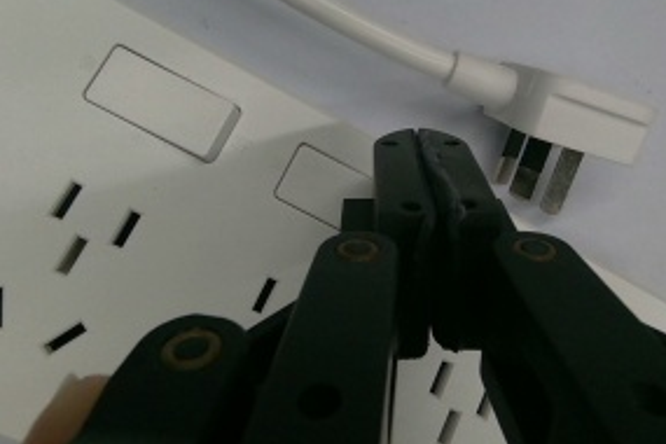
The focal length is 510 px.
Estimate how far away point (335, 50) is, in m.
0.144
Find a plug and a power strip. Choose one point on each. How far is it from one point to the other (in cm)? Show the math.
Plug: pixel (562, 113), depth ≈ 12.2 cm
Power strip: pixel (118, 183), depth ≈ 10.3 cm
Gap across the image ≈ 9.9 cm
Depth gap = 12.2 − 10.3 = 1.9 cm
Straight-line distance = √(gap across the image² + depth gap²) = √(9.9² + 1.9²) = 10.1 cm
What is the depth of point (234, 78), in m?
0.112
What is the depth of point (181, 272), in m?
0.104
